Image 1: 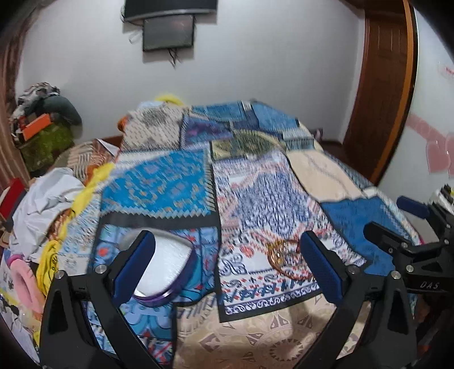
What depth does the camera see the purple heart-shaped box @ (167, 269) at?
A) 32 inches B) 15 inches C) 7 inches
C
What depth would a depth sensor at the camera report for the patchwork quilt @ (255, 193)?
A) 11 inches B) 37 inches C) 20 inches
A
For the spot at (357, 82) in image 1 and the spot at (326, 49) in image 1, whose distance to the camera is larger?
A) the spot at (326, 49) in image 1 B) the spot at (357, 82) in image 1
B
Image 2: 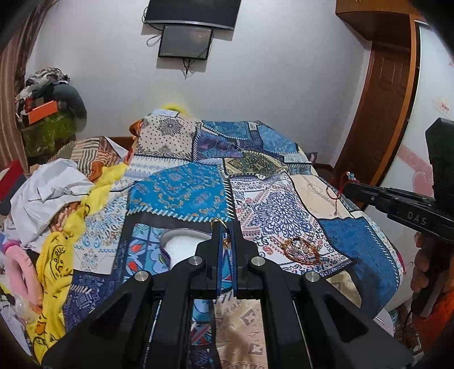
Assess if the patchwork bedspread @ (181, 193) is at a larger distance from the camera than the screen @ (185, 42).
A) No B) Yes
A
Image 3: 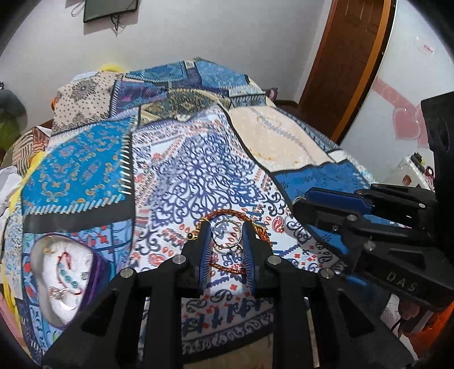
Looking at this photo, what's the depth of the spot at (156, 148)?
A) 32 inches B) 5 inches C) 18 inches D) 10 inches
D
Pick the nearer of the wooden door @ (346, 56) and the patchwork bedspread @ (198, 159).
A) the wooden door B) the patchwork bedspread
B
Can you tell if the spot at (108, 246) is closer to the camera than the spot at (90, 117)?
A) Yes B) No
A
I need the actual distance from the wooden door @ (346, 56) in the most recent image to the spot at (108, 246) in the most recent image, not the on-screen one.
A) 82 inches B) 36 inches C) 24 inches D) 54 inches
A
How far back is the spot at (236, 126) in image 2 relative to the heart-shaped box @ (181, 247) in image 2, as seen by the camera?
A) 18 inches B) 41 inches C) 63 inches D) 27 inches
D
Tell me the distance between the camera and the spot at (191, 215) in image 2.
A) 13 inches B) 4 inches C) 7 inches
A
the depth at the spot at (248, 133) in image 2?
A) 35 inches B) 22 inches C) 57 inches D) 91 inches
A
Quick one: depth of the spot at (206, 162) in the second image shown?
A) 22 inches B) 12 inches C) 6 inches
A
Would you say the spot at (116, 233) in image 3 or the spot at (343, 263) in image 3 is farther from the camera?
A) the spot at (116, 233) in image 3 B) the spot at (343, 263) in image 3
A
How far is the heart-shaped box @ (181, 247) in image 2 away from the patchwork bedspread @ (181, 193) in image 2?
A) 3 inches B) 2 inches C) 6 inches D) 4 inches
C
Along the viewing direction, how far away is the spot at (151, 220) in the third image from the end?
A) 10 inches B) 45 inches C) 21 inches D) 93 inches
A
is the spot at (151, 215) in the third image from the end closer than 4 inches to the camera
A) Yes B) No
B
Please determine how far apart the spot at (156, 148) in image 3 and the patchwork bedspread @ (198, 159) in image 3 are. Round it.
4 inches.
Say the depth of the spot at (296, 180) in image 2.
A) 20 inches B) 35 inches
A
